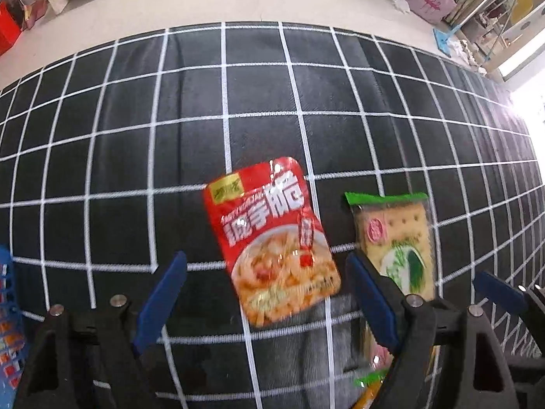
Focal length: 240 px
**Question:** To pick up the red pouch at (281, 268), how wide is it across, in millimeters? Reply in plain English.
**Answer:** Something like 61 millimetres.

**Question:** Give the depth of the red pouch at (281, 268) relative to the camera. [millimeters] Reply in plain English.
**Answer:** The depth is 132 millimetres.

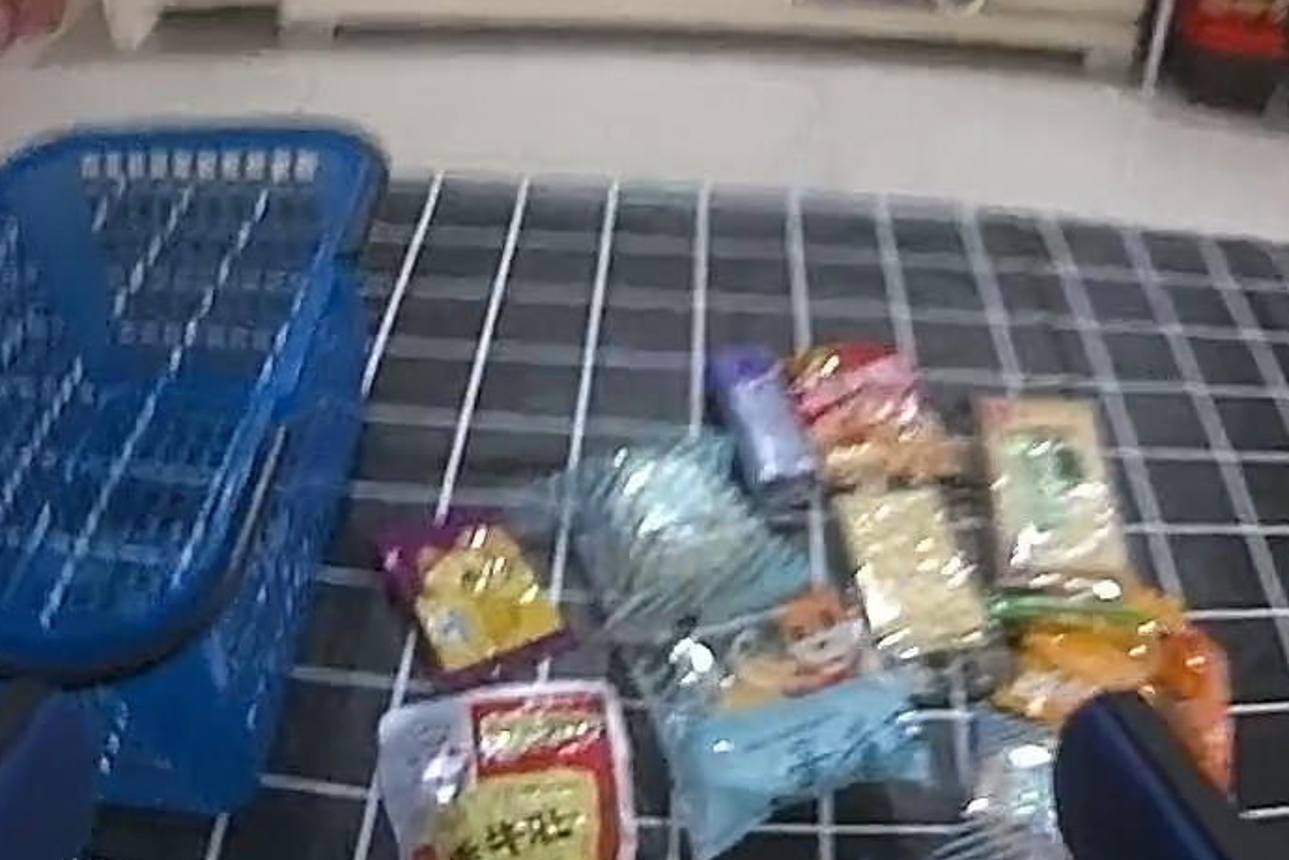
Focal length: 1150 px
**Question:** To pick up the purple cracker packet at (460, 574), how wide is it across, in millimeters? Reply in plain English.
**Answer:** Something like 51 millimetres.

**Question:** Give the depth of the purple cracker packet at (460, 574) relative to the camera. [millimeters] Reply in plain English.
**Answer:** The depth is 421 millimetres.

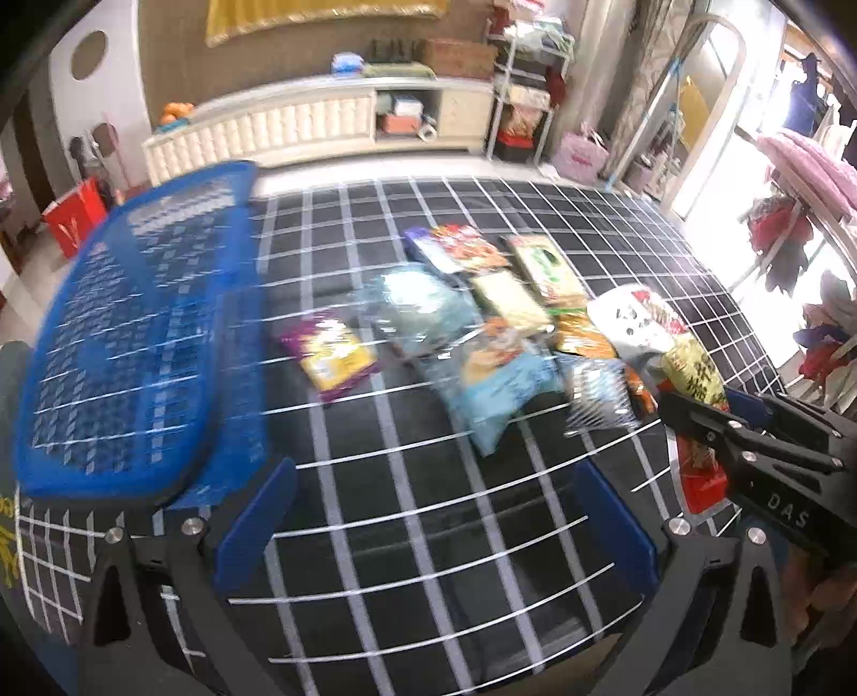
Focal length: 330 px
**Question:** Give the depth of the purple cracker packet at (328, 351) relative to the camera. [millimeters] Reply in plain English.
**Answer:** The depth is 248 millimetres.

